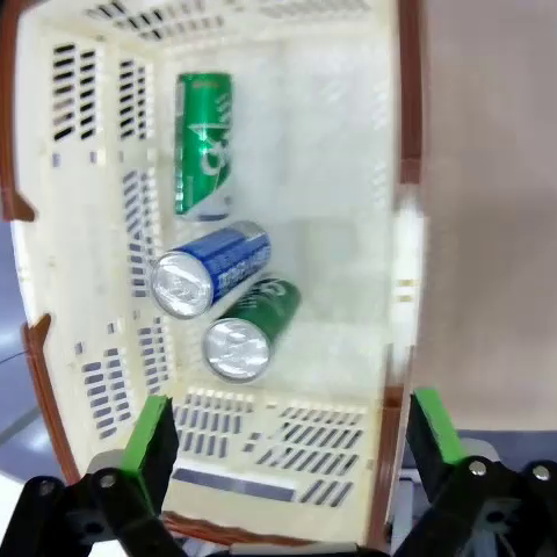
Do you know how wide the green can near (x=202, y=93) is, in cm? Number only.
4.6
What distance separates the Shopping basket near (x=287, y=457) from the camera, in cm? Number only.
34.4
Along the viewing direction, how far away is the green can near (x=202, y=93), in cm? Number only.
32.7
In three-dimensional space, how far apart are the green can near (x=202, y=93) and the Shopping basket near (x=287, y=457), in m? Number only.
0.320
